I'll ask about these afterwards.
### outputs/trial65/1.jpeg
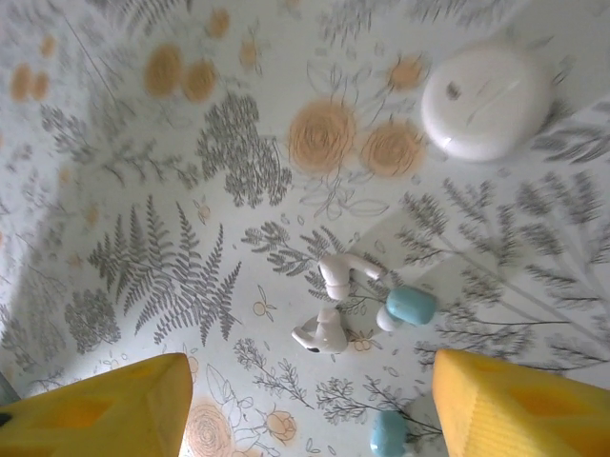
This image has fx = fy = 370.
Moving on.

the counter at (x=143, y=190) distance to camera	0.275 metres
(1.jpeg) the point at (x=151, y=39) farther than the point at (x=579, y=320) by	0.136 metres
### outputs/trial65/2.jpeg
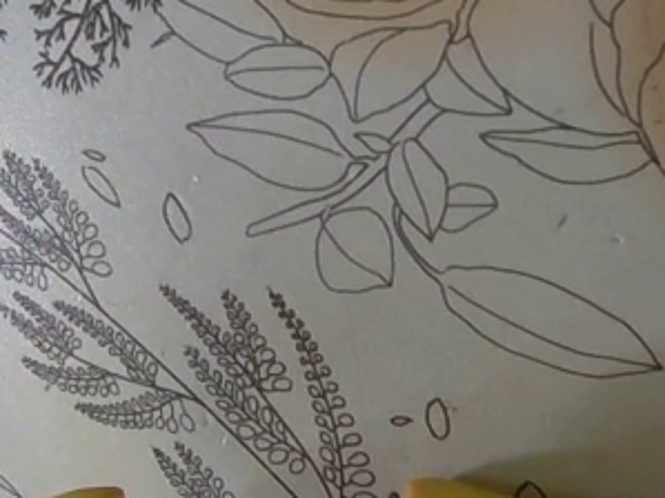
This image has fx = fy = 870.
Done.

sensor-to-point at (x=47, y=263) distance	0.104 metres
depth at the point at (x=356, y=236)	0.088 metres
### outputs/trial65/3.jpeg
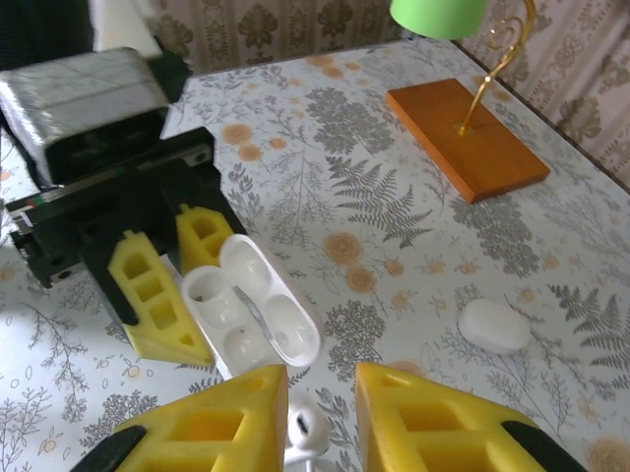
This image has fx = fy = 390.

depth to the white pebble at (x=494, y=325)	0.338 metres
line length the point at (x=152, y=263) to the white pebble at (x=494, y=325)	0.295 metres
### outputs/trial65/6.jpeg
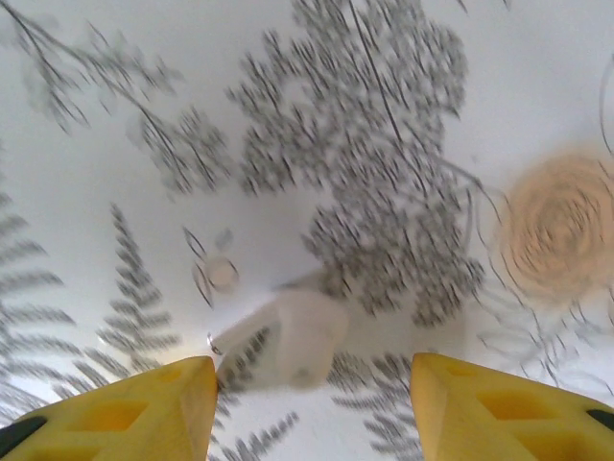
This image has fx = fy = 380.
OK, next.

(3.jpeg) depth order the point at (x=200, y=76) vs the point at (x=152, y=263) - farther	The point at (x=200, y=76)
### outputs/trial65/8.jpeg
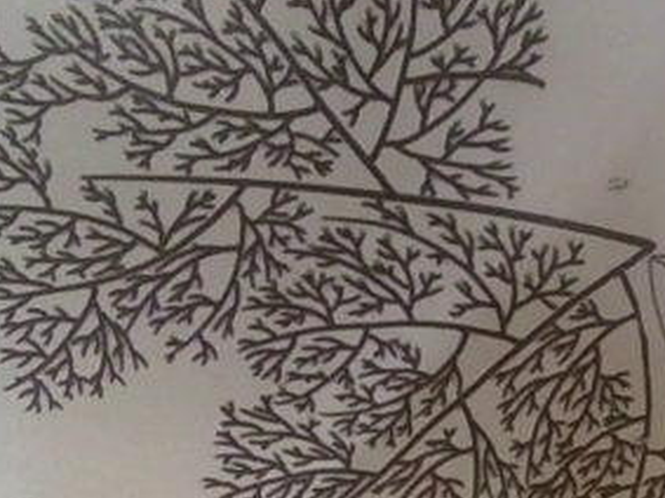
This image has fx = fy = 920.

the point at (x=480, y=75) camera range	0.078 metres
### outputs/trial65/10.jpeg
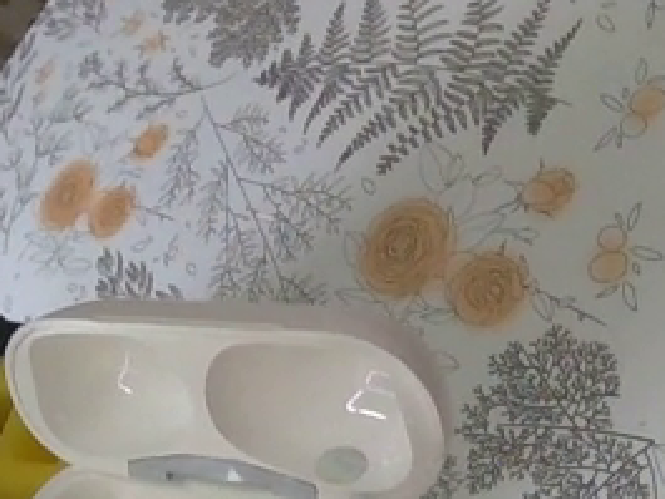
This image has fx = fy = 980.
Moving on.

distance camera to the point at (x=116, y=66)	0.532 metres
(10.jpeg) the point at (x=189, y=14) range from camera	0.514 metres
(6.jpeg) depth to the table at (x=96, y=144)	0.081 metres
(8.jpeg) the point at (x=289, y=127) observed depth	0.079 metres
